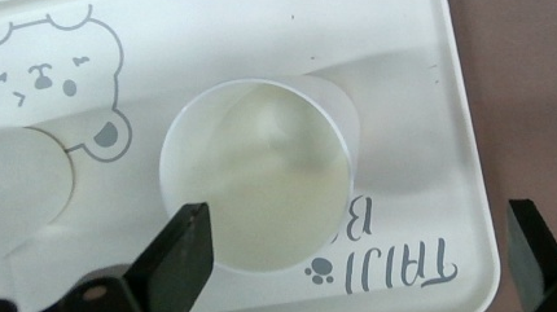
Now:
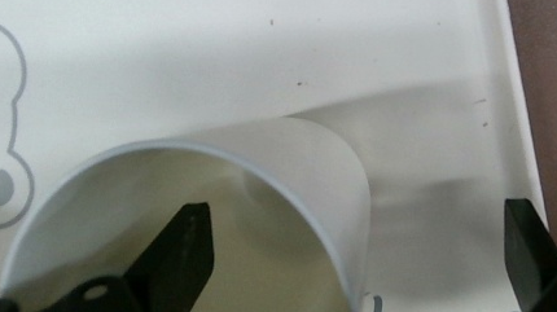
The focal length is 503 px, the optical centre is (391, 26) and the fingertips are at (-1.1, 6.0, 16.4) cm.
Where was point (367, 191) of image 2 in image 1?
[358, 122]
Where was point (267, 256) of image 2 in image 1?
[293, 171]
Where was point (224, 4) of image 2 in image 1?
[259, 6]
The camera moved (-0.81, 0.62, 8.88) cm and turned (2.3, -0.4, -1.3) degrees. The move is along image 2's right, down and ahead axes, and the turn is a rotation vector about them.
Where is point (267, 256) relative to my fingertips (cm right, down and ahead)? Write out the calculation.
Match in image 1: (293, 171)
Lens distortion: small
Without the rotation = (293, 171) rotated by (-2.3, 0.4, 1.3) degrees = (292, 191)
Disparity in y = 191 - 256 = -65 px
Pixels from centre = 191 - 26 = 165 px
Depth = (focal length * move down - pixels from centre * move ahead) / disparity = (503 * 0.62 - 165 * 8.88) / (-65) = (311.86 - 1465.2) / (-65) = -1153.34 / (-65) = 17.7 cm
Right of the camera = (x - centre x) * depth / focal length = (267 - 391) * 17.7 / 503 = -4.4 cm
Down from the camera = (y - centre y) * depth / focal length = (256 - 26) * 17.7 / 503 = 8.1 cm
From the fingertips = (right, down, depth) - fingertips = (-4.4, 8.1, 17.7) - (-1.1, 6.0, 16.4) = (-3.3, 2.1, 1.3) cm
Would closing now pinch that exact spot? no
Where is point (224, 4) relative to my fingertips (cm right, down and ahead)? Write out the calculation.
Match in image 1: (259, 6)
Lens distortion: small
Without the rotation = (259, 6) rotated by (-2.3, 0.4, 1.3) degrees = (263, 23)
Disparity in x = 263 - 224 = 39 px
Pixels from centre = 263 - 391 = -128 px
Depth = (focal length * move right - pixels from centre * move ahead) / disparity = (503 * (-0.81) - (-128) * 8.88) / 39 = (-407.43 - (-1136.64)) / 39 = 729.21 / 39 = 18.7 cm
Right of the camera = (x - centre x) * depth / focal length = (224 - 391) * 18.7 / 503 = -6.2 cm
Down from the camera = (y - centre y) * depth / focal length = (4 - 26) * 18.7 / 503 = -0.8 cm
From the fingertips = (right, down, depth) - fingertips = (-6.2, -0.8, 18.7) - (-1.1, 6.0, 16.4) = (-5.1, -6.8, 2.3) cm
Would closing now pinch that exact spot? no
